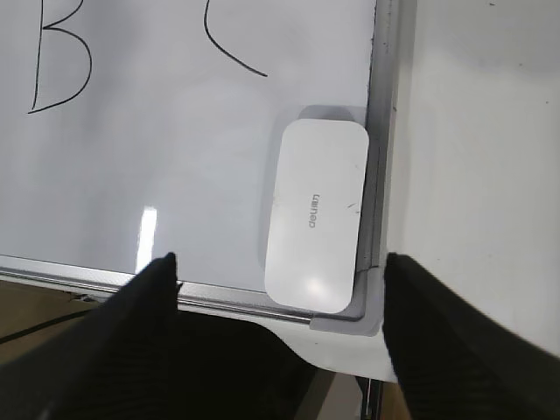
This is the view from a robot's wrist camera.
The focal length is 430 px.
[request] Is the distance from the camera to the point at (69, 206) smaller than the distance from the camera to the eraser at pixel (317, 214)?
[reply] No.
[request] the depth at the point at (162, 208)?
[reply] The z-distance from the camera to the point at (162, 208) is 36.4 centimetres.
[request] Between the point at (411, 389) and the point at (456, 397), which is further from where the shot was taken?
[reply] Of the point at (456, 397) and the point at (411, 389), the one sitting further away is the point at (411, 389).
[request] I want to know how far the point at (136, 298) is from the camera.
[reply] Relative to the camera, the point at (136, 298) sits at a depth of 9.4 centimetres.
